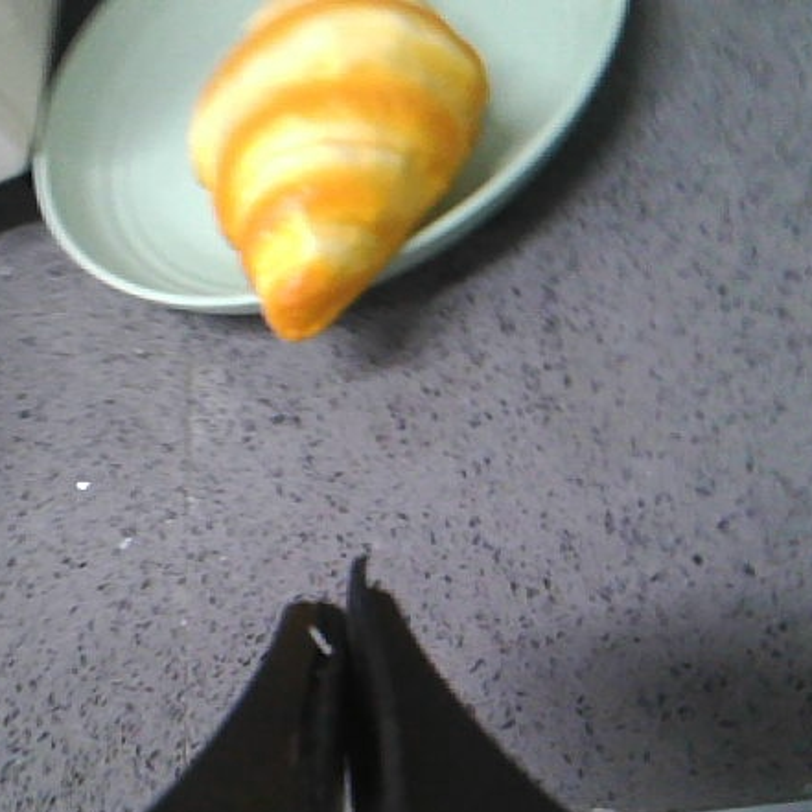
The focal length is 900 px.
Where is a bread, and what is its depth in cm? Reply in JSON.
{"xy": [336, 148], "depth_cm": 21.5}
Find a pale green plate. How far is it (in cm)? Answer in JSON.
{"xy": [118, 175], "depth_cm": 31.8}
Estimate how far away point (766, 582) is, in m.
0.191
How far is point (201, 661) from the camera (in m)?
0.233
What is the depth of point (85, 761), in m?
0.234
